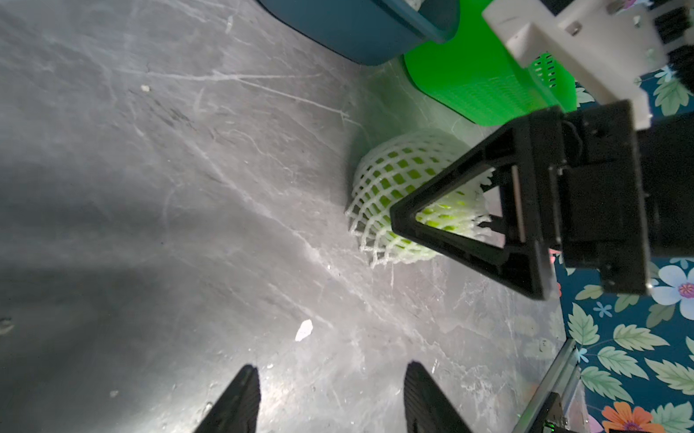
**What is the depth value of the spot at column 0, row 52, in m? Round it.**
Its depth is about 0.09 m.

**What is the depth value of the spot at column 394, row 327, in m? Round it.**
Its depth is about 0.23 m.

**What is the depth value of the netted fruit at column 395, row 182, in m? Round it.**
Its depth is about 0.18 m.

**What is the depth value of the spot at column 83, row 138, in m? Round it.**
Its depth is about 0.11 m.

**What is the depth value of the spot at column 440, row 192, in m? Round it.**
Its depth is about 0.14 m.

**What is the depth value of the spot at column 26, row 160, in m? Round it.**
Its depth is about 0.10 m.

